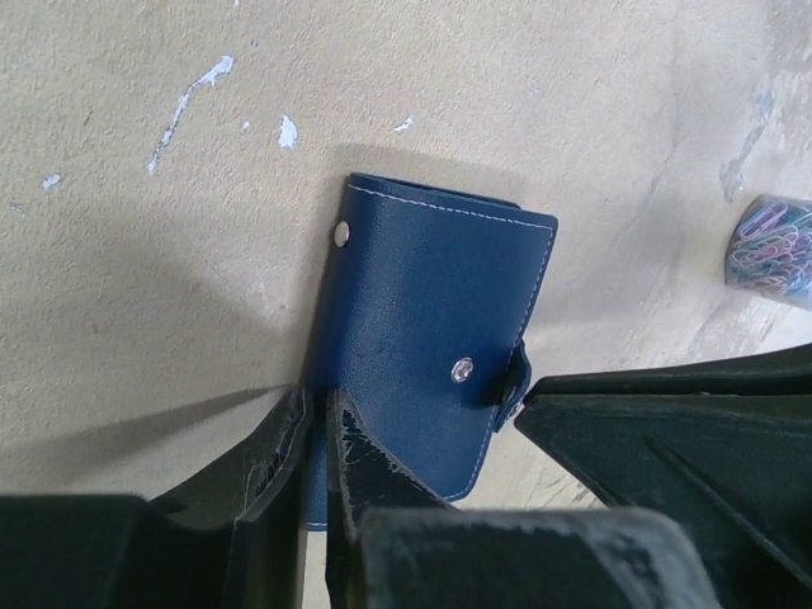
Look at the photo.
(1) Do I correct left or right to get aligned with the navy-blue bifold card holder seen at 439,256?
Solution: Right.
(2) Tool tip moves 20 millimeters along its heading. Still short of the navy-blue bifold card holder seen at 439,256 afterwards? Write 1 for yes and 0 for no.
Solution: 1
